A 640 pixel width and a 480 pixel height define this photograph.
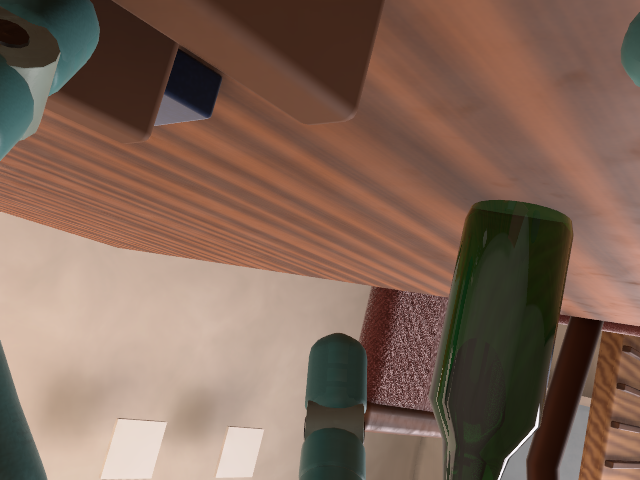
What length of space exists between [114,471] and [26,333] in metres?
0.61

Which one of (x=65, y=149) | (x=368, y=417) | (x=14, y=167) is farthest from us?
(x=368, y=417)

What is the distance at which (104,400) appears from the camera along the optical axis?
2359 mm

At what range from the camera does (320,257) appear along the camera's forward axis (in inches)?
27.47

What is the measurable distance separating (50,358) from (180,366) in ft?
1.95

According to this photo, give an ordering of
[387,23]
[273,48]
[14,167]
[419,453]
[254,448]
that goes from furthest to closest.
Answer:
[419,453], [254,448], [14,167], [387,23], [273,48]

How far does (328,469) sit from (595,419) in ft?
7.53

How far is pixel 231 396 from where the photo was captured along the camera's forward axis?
112.11 inches

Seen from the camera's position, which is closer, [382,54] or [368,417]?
[382,54]

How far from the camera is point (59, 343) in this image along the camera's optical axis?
2.21m

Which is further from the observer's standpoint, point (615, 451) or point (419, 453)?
point (419, 453)

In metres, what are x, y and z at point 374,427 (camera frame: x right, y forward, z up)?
(0.144, 1.512, -0.495)

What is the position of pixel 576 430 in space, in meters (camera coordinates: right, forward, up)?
(1.463, 3.269, -1.087)

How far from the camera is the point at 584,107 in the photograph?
19.3 cm

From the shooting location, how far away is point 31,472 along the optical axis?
0.06m

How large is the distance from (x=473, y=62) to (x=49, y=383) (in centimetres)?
236.1

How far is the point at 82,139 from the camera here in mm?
410

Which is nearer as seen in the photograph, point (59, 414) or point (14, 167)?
point (14, 167)

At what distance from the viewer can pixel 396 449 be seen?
12.932ft

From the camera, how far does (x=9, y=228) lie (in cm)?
205.3

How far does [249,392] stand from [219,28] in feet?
9.76

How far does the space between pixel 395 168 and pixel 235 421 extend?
9.127ft

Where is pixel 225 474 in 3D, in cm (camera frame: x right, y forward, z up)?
(-41.9, 254.2, -104.0)
